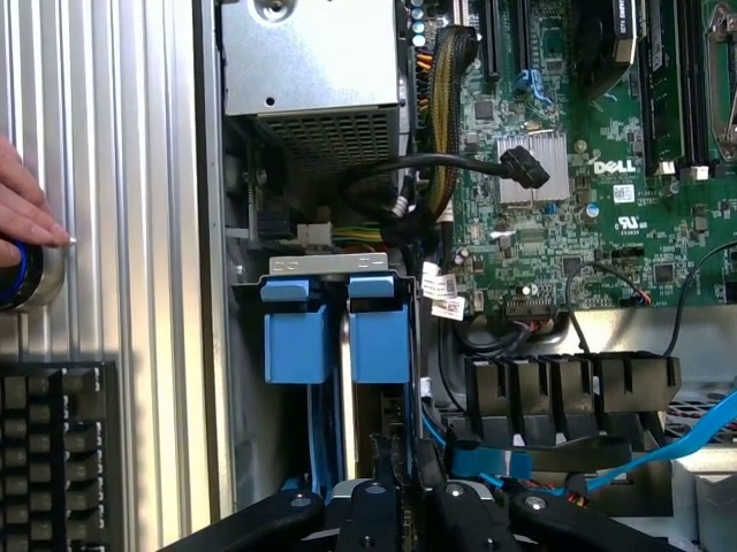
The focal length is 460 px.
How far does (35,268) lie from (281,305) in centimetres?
25.5

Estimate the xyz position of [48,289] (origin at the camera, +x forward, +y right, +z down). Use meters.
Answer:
(0.333, -0.237, 0.006)

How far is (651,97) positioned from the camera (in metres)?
0.288

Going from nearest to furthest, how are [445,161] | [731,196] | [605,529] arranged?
1. [605,529]
2. [445,161]
3. [731,196]

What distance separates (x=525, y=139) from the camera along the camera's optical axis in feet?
0.961

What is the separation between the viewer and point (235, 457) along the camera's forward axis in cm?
16.2

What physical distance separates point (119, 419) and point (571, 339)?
1.084 ft

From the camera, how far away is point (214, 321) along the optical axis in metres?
0.157

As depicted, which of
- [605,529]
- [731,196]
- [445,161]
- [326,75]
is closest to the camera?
[605,529]

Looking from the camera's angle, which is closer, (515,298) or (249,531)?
(249,531)

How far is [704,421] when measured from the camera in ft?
0.580

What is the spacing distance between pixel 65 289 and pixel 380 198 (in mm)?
251

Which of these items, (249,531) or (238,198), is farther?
(238,198)

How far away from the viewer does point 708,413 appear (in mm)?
179

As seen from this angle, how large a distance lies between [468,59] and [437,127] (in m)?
0.044

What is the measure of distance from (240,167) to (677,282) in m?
0.281

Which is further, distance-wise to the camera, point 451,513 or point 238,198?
point 238,198

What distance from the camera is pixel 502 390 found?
0.226 metres

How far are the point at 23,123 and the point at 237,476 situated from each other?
13.68 inches

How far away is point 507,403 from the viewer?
225 mm

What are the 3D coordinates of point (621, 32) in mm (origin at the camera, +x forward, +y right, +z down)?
(229, 130, -127)

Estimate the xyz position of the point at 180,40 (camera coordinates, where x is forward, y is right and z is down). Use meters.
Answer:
(0.343, -0.143, -0.184)

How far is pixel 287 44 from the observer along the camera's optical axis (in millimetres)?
162
